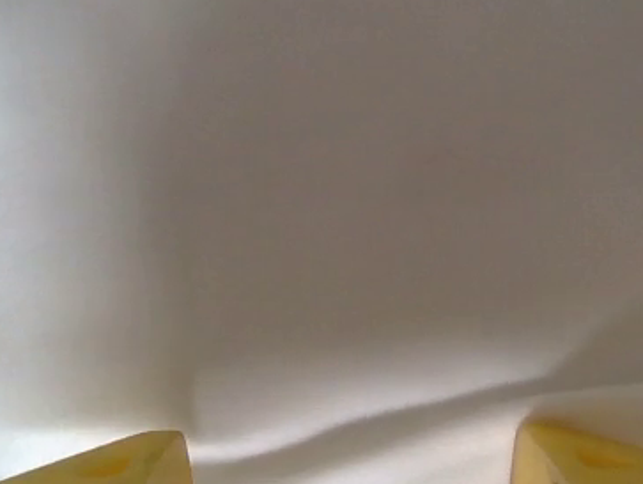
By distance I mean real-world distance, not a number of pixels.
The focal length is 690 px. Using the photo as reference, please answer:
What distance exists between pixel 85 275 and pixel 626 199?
72 mm

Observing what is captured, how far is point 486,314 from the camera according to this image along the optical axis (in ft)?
0.294

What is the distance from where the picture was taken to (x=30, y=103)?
89 mm

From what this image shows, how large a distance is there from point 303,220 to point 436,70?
0.083 feet

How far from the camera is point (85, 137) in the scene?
0.089 metres

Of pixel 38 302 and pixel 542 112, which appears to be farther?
pixel 38 302

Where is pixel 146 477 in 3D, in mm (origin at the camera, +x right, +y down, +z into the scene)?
(-19, 26, 79)

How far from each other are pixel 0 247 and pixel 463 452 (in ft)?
0.233

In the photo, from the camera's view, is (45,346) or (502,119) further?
(45,346)

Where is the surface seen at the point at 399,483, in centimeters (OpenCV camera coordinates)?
(1.1, 3.5, 10.3)

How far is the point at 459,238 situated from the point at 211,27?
4.0 centimetres

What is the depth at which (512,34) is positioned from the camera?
76mm

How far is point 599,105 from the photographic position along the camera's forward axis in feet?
0.253

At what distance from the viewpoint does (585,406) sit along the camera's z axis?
93 mm

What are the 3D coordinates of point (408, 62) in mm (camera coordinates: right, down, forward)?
(10, -21, 79)

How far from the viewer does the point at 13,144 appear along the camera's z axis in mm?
91

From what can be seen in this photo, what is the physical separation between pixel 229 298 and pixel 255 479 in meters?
0.030

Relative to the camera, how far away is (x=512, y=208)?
0.274 feet

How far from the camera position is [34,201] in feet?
0.309

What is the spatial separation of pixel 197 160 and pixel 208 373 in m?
0.032

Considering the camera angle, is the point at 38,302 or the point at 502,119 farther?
the point at 38,302
